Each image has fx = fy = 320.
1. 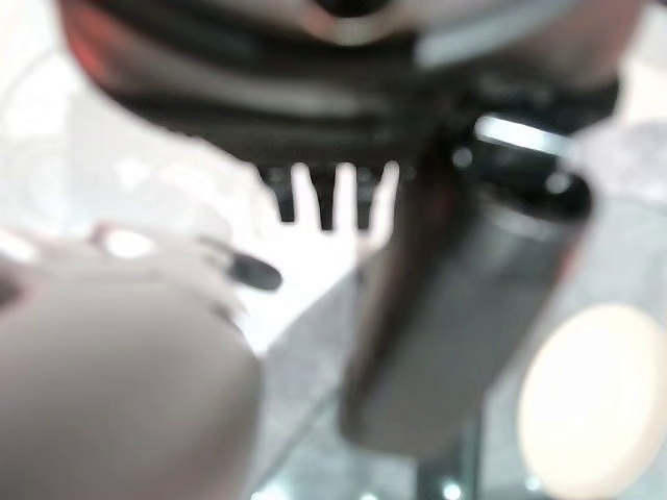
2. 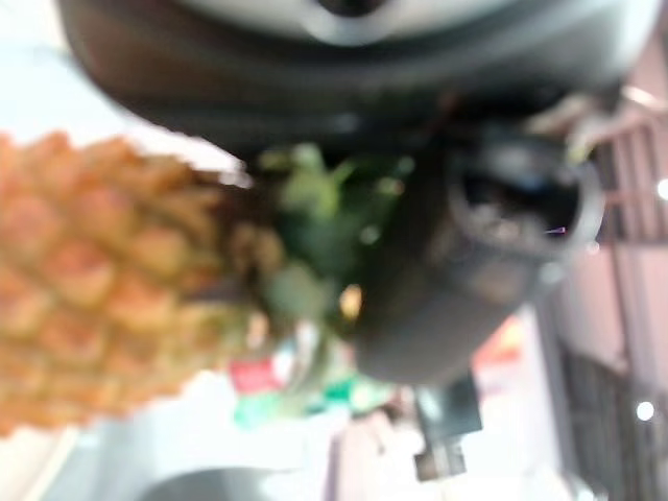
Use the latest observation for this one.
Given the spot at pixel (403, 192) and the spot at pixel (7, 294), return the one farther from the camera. the spot at pixel (7, 294)
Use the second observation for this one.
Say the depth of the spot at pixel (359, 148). 0.068 m
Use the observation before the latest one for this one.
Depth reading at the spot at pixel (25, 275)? 0.134 m
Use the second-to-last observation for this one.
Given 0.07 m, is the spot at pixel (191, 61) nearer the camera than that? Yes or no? yes
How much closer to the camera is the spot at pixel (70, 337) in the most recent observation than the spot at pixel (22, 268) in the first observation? 0.040 m
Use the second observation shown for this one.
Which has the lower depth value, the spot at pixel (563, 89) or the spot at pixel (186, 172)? the spot at pixel (563, 89)
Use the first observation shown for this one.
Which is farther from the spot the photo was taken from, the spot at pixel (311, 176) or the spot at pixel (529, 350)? the spot at pixel (529, 350)
